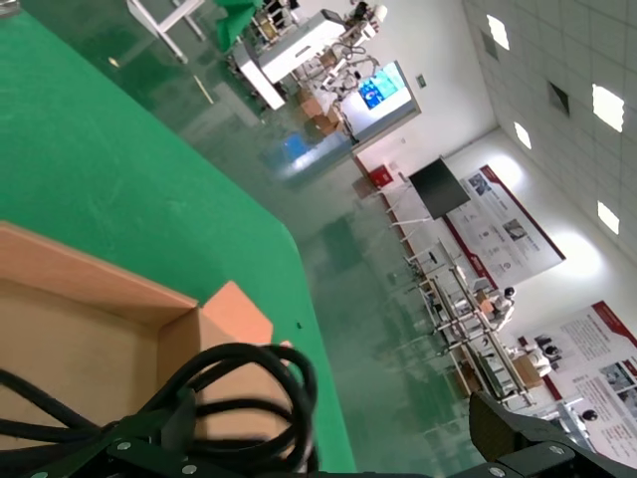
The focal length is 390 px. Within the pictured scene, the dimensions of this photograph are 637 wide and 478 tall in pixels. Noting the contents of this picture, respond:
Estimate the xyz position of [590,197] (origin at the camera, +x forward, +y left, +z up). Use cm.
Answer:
(522.7, -366.4, 58.2)

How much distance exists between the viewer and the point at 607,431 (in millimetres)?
4112

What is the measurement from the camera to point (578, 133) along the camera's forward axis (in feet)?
15.818

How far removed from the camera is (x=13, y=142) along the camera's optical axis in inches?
13.58

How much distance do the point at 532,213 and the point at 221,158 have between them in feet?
16.057

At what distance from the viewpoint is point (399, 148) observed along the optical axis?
6440mm

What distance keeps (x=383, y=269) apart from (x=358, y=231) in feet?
1.836

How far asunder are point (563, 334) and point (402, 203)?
290.7cm

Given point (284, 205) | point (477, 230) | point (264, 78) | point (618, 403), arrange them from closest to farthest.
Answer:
point (284, 205) < point (264, 78) < point (618, 403) < point (477, 230)

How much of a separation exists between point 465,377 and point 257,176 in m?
3.404

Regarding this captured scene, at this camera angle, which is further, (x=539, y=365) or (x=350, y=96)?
(x=350, y=96)

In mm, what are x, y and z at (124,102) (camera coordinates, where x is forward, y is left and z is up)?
(535, 270, 192)

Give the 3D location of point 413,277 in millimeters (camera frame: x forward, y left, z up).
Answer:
(5954, -1422, -560)

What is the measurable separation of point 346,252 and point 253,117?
5.547ft

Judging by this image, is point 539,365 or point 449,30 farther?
point 449,30

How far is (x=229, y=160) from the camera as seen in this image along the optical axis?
293.3 centimetres

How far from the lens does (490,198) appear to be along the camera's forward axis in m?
6.027

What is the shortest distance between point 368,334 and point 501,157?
4.470 m

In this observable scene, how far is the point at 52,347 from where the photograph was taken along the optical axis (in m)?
0.282

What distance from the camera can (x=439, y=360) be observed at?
4.707 m

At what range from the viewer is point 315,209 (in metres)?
4.009

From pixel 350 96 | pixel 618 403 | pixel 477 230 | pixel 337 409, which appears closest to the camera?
pixel 337 409

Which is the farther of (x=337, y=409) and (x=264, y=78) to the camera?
(x=264, y=78)
